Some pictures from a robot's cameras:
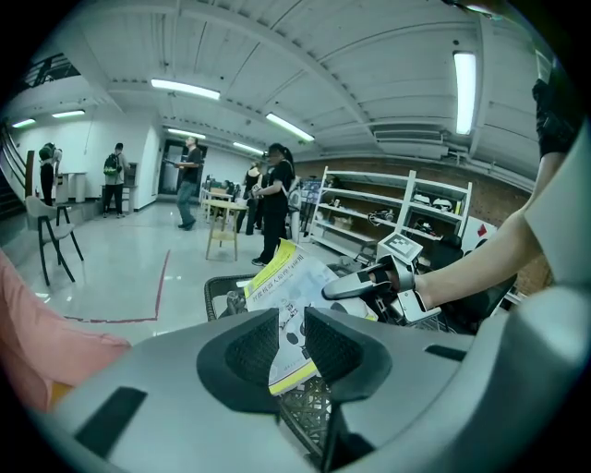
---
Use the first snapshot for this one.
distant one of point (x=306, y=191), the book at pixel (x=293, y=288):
Point (x=306, y=191).
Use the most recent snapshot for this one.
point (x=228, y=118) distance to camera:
3.0 meters.
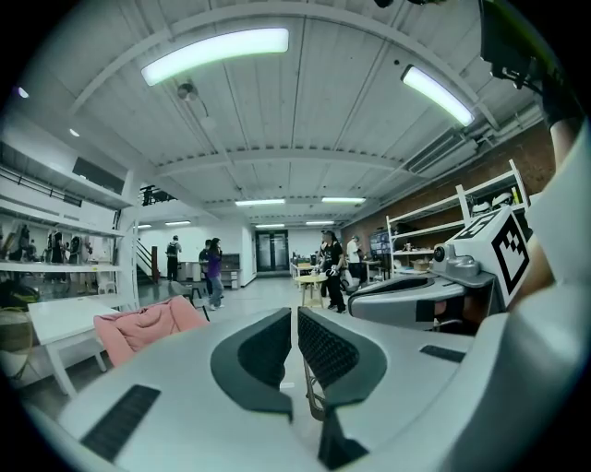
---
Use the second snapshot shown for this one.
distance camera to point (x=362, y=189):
3.7 meters.
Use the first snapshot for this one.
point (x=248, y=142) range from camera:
4.3 meters.
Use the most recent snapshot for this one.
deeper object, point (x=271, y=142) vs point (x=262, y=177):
Point (x=262, y=177).
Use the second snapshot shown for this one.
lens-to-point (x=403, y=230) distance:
3.0 meters.
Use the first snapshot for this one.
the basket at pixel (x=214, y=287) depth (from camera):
0.3 meters.
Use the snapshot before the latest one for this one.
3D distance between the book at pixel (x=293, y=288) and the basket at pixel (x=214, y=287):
0.2 meters.
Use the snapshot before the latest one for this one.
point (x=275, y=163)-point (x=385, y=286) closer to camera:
Point (x=385, y=286).
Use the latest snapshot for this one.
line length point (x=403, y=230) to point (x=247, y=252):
5.1 meters.
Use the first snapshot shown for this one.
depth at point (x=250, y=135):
3.9 meters.
